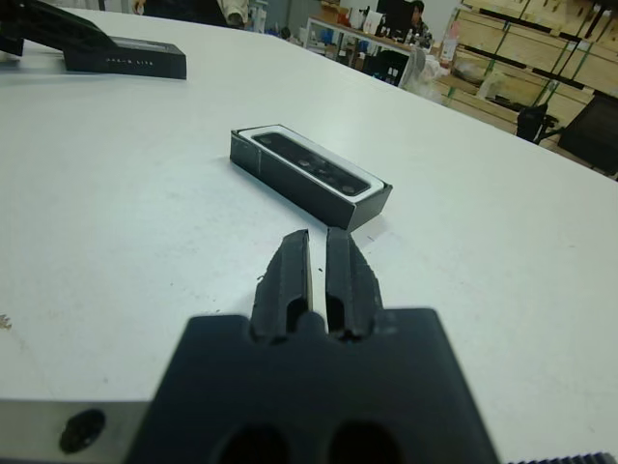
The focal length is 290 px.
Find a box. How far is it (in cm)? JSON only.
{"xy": [338, 192], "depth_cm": 16.5}
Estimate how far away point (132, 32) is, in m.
0.468
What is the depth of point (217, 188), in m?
0.176
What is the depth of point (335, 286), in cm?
8.2
